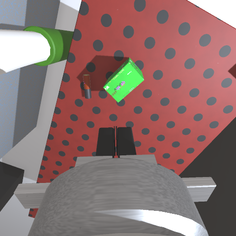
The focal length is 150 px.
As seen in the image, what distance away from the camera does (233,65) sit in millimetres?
360

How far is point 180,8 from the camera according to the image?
0.32 metres

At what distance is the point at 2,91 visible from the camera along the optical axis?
738 millimetres

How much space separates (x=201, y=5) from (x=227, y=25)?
721 millimetres

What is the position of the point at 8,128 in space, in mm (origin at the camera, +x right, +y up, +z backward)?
(-691, -66, -932)

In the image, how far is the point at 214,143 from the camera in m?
0.66

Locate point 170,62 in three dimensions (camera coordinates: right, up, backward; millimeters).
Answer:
(135, 141, -370)

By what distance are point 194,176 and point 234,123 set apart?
300 millimetres

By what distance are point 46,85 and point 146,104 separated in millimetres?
999

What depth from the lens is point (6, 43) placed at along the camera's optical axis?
22.9 centimetres

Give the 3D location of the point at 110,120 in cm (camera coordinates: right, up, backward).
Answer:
(-2.2, -0.7, -46.4)

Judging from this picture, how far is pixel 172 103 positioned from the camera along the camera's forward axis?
16.53 inches

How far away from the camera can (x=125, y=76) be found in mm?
306

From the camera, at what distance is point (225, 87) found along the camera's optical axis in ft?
1.27

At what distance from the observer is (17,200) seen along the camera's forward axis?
1954mm
